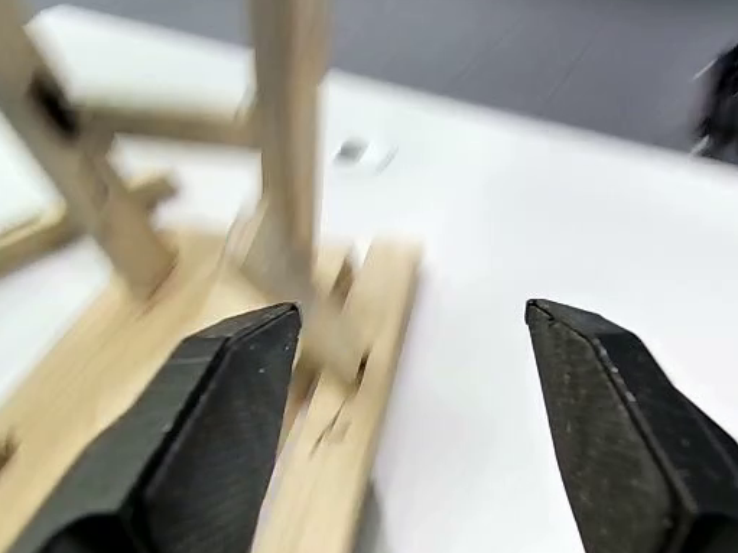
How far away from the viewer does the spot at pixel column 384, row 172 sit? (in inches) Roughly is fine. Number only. 16
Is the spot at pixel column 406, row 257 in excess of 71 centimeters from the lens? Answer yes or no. No
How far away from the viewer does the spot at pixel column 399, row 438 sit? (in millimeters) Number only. 223
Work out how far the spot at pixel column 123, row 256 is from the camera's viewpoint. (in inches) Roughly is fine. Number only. 11
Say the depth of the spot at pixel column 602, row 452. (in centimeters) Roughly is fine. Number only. 6
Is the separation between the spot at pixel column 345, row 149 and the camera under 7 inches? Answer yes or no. No
